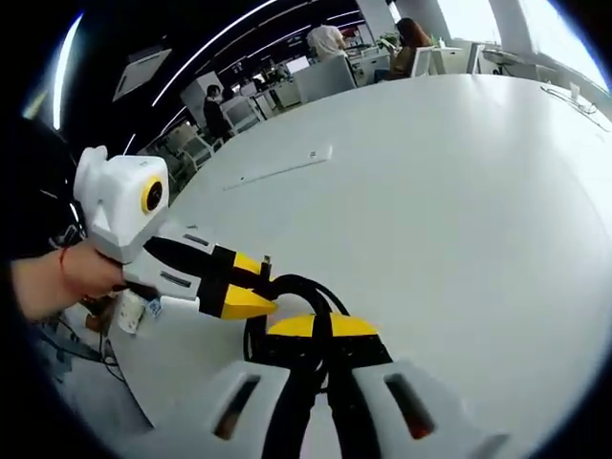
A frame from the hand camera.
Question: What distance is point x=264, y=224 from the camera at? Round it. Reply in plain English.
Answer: The distance from the camera to point x=264, y=224 is 12 in.

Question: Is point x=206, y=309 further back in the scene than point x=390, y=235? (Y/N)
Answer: N

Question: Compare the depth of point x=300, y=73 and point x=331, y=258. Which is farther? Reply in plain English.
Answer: Looking at point x=300, y=73 and point x=331, y=258, the one further back is point x=300, y=73.

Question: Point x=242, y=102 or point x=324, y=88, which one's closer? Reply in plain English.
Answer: Measured from the camera, the closer of point x=324, y=88 and point x=242, y=102 is point x=324, y=88.

